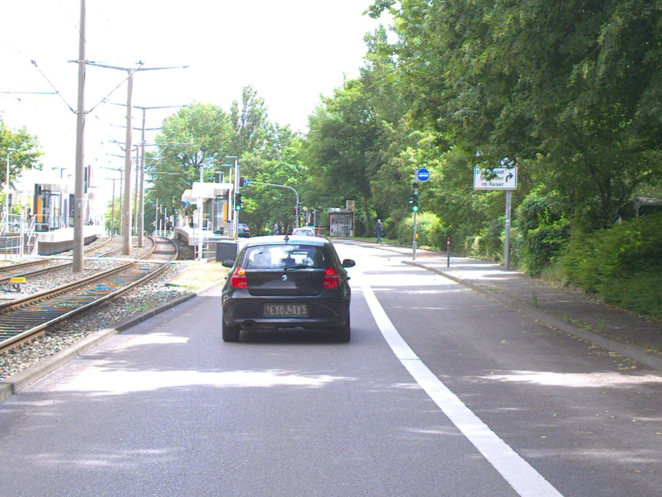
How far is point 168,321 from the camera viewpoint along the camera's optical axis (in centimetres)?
2576

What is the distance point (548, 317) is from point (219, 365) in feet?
36.4

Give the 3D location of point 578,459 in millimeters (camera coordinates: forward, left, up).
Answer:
(10916, -1664, -1414)

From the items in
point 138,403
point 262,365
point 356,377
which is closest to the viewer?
point 138,403

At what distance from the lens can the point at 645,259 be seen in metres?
31.8

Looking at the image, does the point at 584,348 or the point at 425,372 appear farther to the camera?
the point at 584,348

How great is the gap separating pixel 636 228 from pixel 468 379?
56.5 ft

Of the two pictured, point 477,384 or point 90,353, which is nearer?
point 477,384

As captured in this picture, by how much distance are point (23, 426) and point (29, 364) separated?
4770 mm

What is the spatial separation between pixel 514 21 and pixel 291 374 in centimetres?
573

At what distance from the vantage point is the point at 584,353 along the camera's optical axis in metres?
20.2

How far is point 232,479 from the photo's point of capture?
9.83 m

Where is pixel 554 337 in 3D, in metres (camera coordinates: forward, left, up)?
(23.01, -3.18, -1.26)

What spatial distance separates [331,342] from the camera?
70.9ft

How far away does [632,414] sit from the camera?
13717mm

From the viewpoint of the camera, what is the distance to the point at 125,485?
31.5 feet

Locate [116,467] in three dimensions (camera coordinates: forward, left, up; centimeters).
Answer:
(1031, 136, -139)

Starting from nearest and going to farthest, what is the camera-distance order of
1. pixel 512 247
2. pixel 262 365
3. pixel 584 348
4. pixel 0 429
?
pixel 0 429, pixel 262 365, pixel 584 348, pixel 512 247

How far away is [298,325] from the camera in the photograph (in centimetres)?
2036

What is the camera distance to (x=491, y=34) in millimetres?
21869

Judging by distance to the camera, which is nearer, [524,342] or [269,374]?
[269,374]

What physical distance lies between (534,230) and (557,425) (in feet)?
137

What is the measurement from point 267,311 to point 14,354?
3.19 metres
